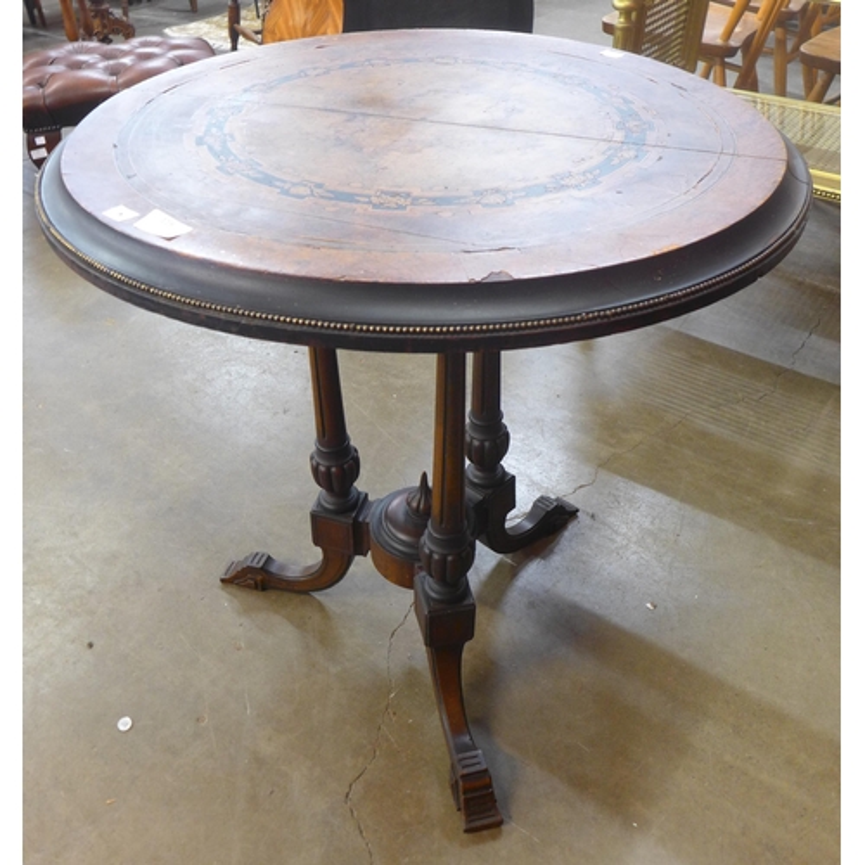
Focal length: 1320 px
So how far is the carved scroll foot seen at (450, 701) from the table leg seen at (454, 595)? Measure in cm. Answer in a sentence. From the carved scroll foot seen at (450, 701) to the table leg seen at (454, 595) it is 11.6 cm.
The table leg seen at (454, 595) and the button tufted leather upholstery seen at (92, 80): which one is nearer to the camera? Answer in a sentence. Looking at the table leg seen at (454, 595) and the button tufted leather upholstery seen at (92, 80), the camera sits closer to the table leg.
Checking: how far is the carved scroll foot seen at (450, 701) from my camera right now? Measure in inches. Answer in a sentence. The carved scroll foot seen at (450, 701) has a depth from the camera of 56.4 in.
